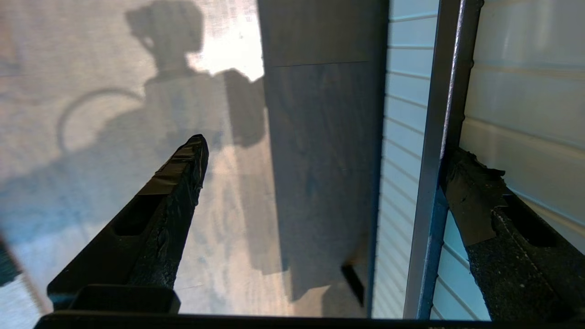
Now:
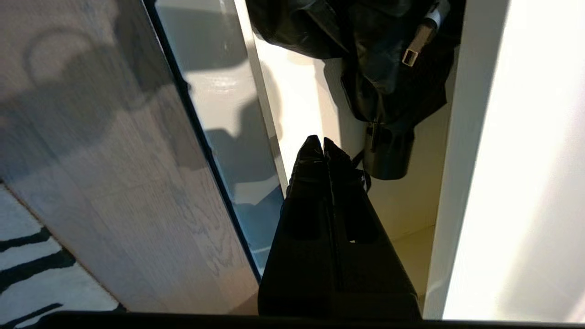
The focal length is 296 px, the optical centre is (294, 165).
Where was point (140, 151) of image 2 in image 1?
[191, 252]
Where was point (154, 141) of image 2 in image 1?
[209, 243]
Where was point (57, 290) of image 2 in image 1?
out of view
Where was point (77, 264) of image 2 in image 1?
out of view
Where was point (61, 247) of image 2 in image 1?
out of view
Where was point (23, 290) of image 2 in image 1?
out of view
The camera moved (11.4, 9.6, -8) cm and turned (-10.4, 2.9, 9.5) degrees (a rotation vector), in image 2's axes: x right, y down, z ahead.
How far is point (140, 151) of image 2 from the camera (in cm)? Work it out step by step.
Match in image 1: (191, 252)
Lens distortion: small
With the camera's turn undone = (191, 252) rotated by (10.4, -2.9, -9.5) degrees = (190, 214)
Parallax in y = 214 − 151 = 63 px
Pixels from centre = 214 − 165 = 49 px
Depth = (focal length × move down − pixels from centre × move ahead) ÷ parallax = (296 × 9.6 − 49 × (-8)) ÷ 63 = (2841.6 − (-392)) ÷ 63 = 3233.6 ÷ 63 = 51.3 cm
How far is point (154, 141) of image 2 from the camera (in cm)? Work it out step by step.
Match in image 1: (209, 243)
Lens distortion: small
With the camera's turn undone = (209, 243) rotated by (10.4, -2.9, -9.5) degrees = (205, 202)
Parallax in y = 202 − 141 = 61 px
Pixels from centre = 202 − 165 = 37 px
Depth = (focal length × move down − pixels from centre × move ahead) ÷ parallax = (296 × 9.6 − 37 × (-8)) ÷ 61 = (2841.6 − (-296)) ÷ 61 = 3137.6 ÷ 61 = 51.4 cm
